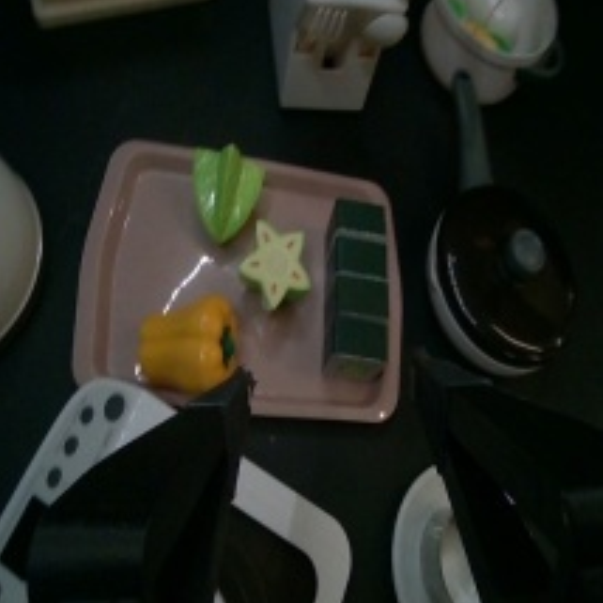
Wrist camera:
The camera is separated from point (162, 156) by 0.34 m.
The distance of point (162, 156) from point (209, 85) is about 0.08 m.
In this image, the depth of point (209, 85) is roughly 0.39 m.
Measured in 3D, the distance from point (32, 77) to point (235, 100) is 0.16 m.
The distance from the camera to point (235, 100) is 0.39 m.
Comparing point (32, 77) and point (367, 576), the more distant object is point (32, 77).
The 3D distance between point (170, 128) and point (415, 311) comes to 0.23 m.
The photo places point (170, 128) at a depth of 0.37 m.
